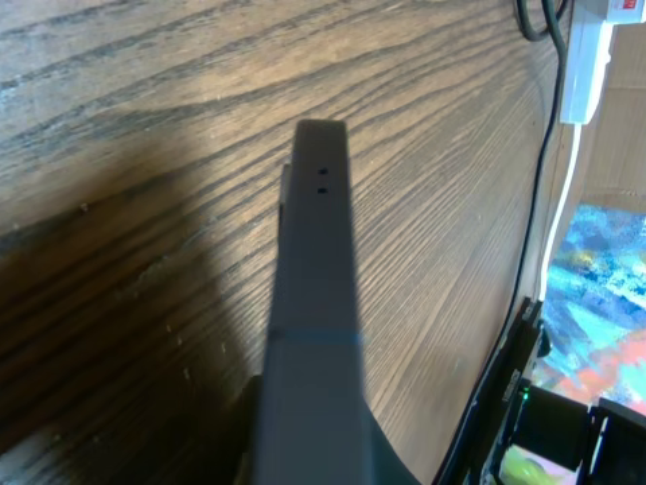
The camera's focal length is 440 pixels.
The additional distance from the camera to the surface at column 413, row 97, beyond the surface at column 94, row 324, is 95 mm.
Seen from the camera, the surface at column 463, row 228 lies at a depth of 275 mm.
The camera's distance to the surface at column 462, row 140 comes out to 236 mm.
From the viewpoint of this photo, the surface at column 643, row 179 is 788 mm away.
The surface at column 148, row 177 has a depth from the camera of 86 mm.
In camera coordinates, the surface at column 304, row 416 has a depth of 51 mm.
